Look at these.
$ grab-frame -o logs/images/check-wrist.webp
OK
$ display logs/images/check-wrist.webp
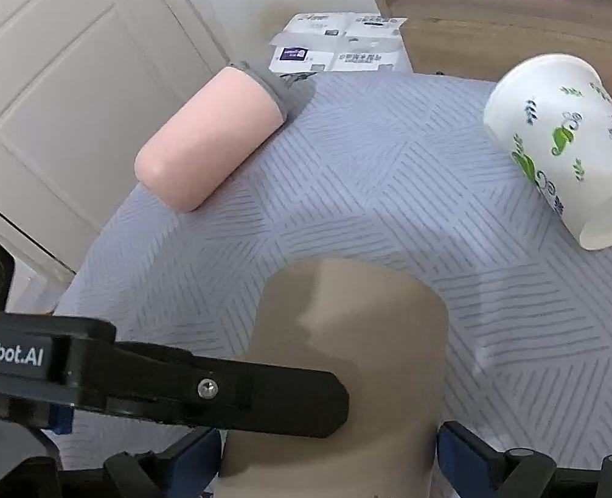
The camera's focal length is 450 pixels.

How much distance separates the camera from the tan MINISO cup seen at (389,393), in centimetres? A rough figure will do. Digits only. 11
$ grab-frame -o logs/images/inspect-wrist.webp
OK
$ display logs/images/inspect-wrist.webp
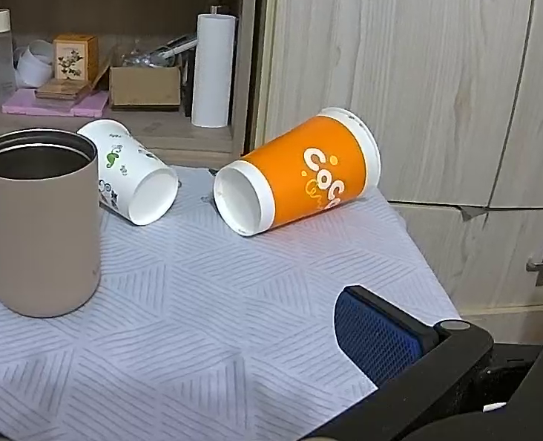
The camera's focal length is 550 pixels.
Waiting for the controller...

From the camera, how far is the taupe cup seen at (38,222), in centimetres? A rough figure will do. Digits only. 28
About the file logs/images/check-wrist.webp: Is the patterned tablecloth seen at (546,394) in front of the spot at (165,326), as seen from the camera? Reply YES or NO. YES
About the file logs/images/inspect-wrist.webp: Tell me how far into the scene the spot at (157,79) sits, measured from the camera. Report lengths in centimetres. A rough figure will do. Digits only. 87
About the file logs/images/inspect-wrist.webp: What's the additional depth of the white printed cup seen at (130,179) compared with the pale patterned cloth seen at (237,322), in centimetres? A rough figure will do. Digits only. 6
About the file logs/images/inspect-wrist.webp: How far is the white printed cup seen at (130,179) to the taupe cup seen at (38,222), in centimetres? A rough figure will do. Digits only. 13
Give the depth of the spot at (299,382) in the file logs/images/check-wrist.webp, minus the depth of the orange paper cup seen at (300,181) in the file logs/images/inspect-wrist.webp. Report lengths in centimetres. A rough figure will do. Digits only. -33
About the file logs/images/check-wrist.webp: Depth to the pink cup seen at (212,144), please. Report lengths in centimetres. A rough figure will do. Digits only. 30
